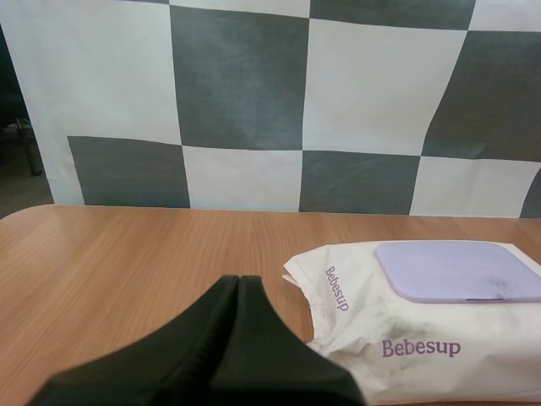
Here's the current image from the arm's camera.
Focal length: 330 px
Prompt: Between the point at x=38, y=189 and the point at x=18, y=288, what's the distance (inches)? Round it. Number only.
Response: 76

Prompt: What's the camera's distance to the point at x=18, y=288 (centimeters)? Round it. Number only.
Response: 31

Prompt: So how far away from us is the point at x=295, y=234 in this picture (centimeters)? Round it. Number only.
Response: 40

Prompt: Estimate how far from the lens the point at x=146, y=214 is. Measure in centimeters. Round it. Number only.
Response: 43

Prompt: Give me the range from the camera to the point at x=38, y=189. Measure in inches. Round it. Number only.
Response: 73

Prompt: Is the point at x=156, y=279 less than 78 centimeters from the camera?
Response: yep

